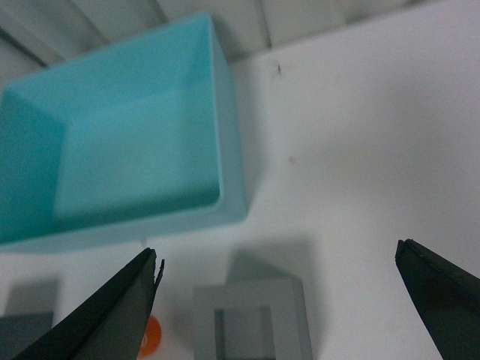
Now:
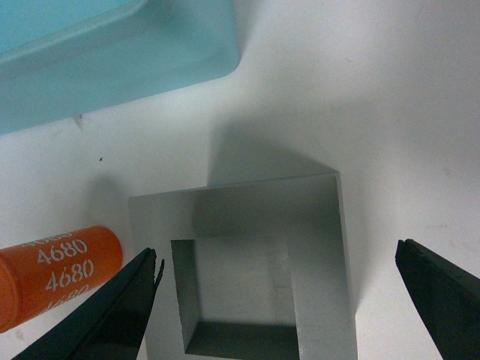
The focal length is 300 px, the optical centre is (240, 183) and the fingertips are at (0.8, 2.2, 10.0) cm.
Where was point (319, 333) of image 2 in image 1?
[287, 356]
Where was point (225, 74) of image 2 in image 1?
[238, 222]
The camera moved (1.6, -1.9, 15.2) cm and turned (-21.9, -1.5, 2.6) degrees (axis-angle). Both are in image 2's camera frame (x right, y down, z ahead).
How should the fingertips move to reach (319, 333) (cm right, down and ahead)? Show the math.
Match in image 1: (287, 356)
Lens distortion: small
Corrected for the turn = (287, 356) rotated by (21.9, 1.5, -2.6) degrees = (293, 224)
Disparity in y = 224 - 333 = -109 px
Pixels from centre = 224 - 183 = 41 px
Depth = (focal length * move down - pixels from centre * move ahead) / disparity = (300 * (-1.9) - 41 * 15.2) / (-109) = (-570 - 623.2) / (-109) = -1193.2 / (-109) = 10.9 cm
Right of the camera = (x - centre x) * depth / focal length = (319 - 240) * 10.9 / 300 = 2.9 cm
Down from the camera = (y - centre y) * depth / focal length = (333 - 183) * 10.9 / 300 = 5.5 cm
From the fingertips = (right, down, depth) - fingertips = (2.9, 5.5, 10.9) - (0.8, 2.2, 10.0) = (2.1, 3.3, 0.9) cm
Would the fingertips close on that exact spot? no
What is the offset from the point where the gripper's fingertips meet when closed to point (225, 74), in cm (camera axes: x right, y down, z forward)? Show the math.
Match in image 1: (238, 222)
Lens distortion: small
Corrected for the turn = (238, 222) rotated by (21.9, 1.5, -2.6) degrees = (245, 105)
Disparity in y = 105 - 74 = 31 px
Pixels from centre = 105 - 183 = -78 px
Depth = (focal length * move down - pixels from centre * move ahead) / disparity = (300 * (-1.9) - (-78) * 15.2) / 31 = (-570 - (-1185.6)) / 31 = 615.6 / 31 = 19.9 cm
Right of the camera = (x - centre x) * depth / focal length = (225 - 240) * 19.9 / 300 = -1.0 cm
Down from the camera = (y - centre y) * depth / focal length = (74 - 183) * 19.9 / 300 = -7.2 cm
From the fingertips = (right, down, depth) - fingertips = (-1.0, -7.2, 19.9) - (0.8, 2.2, 10.0) = (-1.8, -9.4, 9.9) cm
Would the fingertips close on that exact spot? no
